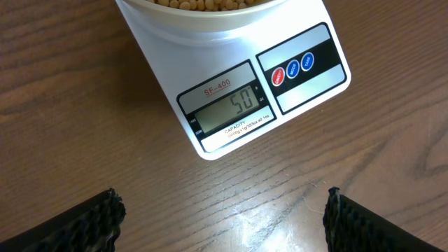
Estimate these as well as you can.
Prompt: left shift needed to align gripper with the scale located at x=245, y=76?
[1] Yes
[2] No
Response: [2]

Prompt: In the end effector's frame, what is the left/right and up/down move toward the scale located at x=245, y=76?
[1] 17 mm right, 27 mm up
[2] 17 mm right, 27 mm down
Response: [1]

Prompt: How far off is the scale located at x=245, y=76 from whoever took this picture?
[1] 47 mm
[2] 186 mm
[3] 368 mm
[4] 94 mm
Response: [2]

